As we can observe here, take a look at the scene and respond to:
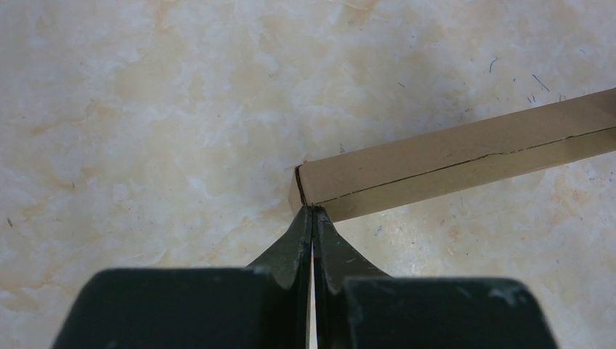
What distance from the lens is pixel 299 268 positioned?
80 mm

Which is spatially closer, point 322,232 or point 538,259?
point 322,232

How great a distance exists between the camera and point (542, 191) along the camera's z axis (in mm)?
307

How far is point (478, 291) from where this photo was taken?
0.105 ft

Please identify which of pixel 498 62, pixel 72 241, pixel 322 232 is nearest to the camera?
pixel 322 232

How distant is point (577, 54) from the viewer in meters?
0.337

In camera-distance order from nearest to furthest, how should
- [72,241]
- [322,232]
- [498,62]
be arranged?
1. [322,232]
2. [72,241]
3. [498,62]

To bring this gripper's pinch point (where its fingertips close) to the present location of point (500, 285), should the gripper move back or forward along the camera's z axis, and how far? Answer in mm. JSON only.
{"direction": "back", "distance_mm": 117}

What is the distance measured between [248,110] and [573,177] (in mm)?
329

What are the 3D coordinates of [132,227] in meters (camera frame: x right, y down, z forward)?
(-0.155, 0.045, 0.268)

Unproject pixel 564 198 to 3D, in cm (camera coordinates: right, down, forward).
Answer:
(25.0, 2.3, 30.8)

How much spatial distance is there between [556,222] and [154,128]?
1.289 feet

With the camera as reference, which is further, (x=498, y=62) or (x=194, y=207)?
(x=498, y=62)

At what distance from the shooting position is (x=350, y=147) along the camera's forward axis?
0.974ft

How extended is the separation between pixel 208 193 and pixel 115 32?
0.592 feet

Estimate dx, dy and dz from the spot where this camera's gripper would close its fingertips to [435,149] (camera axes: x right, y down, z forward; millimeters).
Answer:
(60, -32, 5)

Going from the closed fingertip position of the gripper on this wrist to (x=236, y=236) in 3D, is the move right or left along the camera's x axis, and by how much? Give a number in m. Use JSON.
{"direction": "left", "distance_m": 0.067}

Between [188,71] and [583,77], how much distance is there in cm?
41.0

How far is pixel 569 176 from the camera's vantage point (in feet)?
1.024

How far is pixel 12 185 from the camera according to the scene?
26.5 centimetres

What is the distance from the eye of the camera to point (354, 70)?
311 mm

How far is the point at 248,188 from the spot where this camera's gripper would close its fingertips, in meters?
0.145

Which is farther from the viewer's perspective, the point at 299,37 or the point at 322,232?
the point at 299,37

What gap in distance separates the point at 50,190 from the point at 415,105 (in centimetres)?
34.0

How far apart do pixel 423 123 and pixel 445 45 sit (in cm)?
9.1

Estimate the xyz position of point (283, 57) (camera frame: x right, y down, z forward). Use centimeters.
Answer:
(-2.9, -11.5, 30.7)

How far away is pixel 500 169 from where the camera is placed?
0.157m
